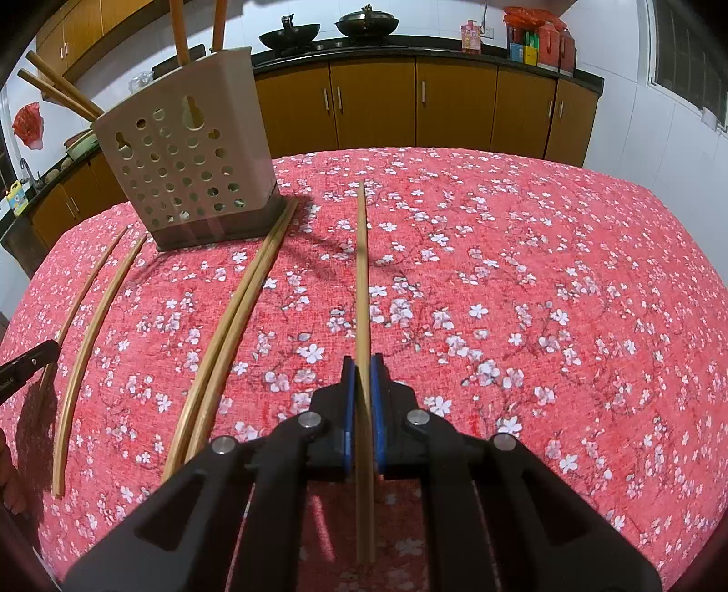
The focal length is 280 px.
distance to the spot at (410, 196) minus distance to the spot at (313, 447): 6.2 in.
deeper object, the spot at (432, 475) vs the spot at (565, 293): The spot at (565, 293).
depth margin the spot at (290, 102) over the spot at (305, 186): 29.3 in.
